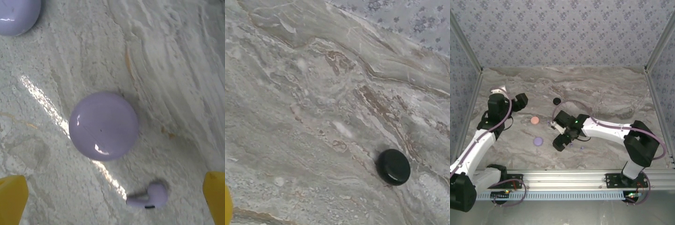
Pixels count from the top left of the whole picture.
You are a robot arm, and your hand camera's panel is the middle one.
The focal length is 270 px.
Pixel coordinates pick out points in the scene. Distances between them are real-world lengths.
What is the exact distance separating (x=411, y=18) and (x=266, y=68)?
339 millimetres

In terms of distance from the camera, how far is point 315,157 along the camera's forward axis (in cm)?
33.1

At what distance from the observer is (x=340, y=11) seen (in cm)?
49.6

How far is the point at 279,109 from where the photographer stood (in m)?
0.338

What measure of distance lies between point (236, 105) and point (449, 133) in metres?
0.359

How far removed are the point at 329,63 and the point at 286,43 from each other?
0.072 m

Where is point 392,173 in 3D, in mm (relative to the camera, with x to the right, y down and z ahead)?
(71, 79, 351)

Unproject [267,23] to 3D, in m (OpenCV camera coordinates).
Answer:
(-0.105, -0.133, 0.395)

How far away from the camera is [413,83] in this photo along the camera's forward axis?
0.497 metres

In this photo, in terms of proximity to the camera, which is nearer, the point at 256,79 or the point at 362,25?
the point at 256,79

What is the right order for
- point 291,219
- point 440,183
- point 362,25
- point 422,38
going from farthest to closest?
point 422,38 > point 362,25 > point 440,183 > point 291,219

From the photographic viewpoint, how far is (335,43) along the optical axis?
17.58 inches

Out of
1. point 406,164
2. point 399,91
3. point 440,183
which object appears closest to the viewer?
point 406,164

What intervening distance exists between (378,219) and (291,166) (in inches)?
4.90

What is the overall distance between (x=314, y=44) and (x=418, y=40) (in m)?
0.285

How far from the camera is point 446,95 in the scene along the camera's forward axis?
0.532 metres

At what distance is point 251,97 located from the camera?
0.327 metres

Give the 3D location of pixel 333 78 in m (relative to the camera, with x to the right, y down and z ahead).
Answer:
(-0.006, -0.052, 0.407)

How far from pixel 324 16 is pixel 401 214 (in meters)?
0.337

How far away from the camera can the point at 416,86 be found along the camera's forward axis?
0.498 m

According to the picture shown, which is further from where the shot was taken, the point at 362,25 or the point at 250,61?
the point at 362,25

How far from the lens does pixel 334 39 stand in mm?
450

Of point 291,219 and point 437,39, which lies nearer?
point 291,219
